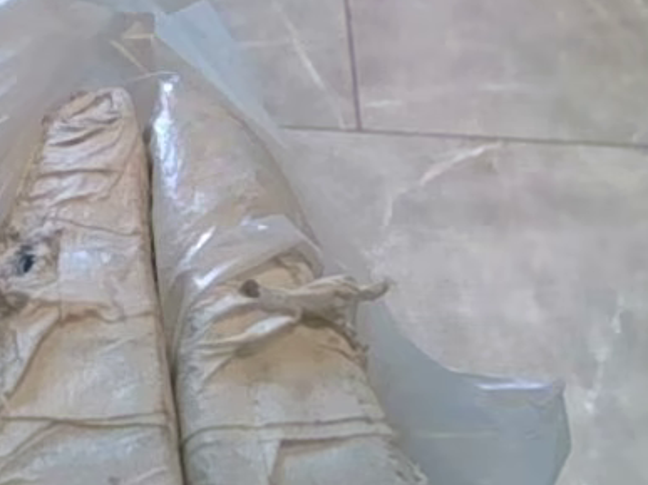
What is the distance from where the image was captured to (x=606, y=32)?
4.257ft

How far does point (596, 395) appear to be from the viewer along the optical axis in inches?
38.26

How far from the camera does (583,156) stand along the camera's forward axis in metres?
1.161

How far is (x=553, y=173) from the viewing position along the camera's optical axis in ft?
3.741

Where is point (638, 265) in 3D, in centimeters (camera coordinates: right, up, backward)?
(27.1, -1.9, -107.6)

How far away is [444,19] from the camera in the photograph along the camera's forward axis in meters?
1.278

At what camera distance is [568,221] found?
109.8 cm

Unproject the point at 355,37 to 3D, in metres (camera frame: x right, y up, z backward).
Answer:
(0.029, 0.227, -1.236)

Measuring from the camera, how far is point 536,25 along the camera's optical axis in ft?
4.224

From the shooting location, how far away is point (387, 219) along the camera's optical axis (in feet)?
3.493

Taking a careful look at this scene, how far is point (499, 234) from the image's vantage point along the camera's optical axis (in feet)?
3.530
